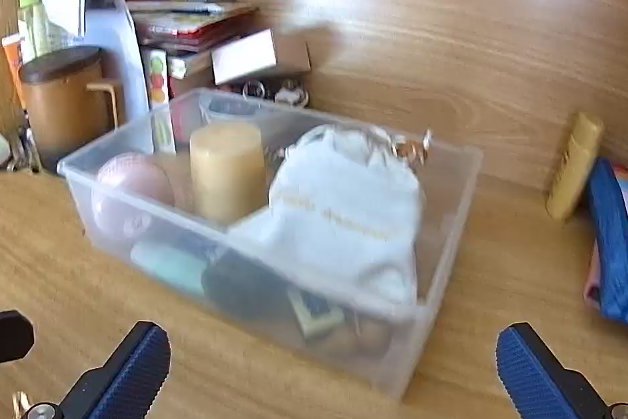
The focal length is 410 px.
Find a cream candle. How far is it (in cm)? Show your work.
Pixel: (227, 171)
Opposite edges: (190, 176), (267, 168)
Size in pixels = √((267 - 190)² + (176 - 168)²) = 77 px
Real size ≈ 5.6 cm
Distance from the camera = focal length · real size / size in pixels = 410 · 5.6 / 77 = 29.8 cm
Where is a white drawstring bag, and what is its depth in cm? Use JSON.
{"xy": [351, 211], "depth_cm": 21.5}
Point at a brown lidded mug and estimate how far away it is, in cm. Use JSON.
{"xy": [61, 101], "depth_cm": 31.3}
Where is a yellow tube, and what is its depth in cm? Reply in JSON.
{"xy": [573, 166], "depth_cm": 31.6}
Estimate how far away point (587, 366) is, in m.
0.221
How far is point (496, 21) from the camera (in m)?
0.323
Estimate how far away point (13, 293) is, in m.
0.234
